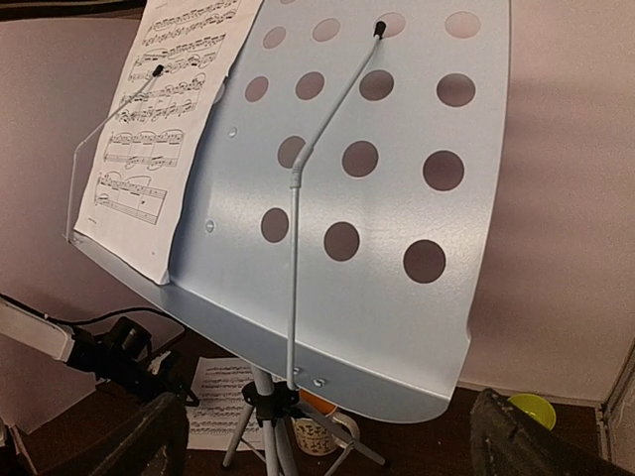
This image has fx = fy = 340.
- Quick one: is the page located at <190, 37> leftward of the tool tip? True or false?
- True.
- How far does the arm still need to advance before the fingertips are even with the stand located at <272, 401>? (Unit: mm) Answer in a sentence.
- Along the tool axis, the stand located at <272, 401> sits beyond the tool tip by 159mm.
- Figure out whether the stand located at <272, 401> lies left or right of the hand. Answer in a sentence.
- With respect to the fingers, the stand located at <272, 401> is located on the left.
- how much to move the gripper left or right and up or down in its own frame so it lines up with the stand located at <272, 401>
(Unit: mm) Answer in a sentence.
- To line the gripper up with the stand located at <272, 401> in its own frame, it should move 54mm left and 196mm down.
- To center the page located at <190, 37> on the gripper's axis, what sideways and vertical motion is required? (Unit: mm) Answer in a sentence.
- To line the gripper up with the page located at <190, 37> in its own frame, it should move 125mm left and 152mm up.
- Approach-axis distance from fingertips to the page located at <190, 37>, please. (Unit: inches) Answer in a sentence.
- Moving straight along its axis, the tool tip reaches the level of the page located at <190, 37> after 9.8in.
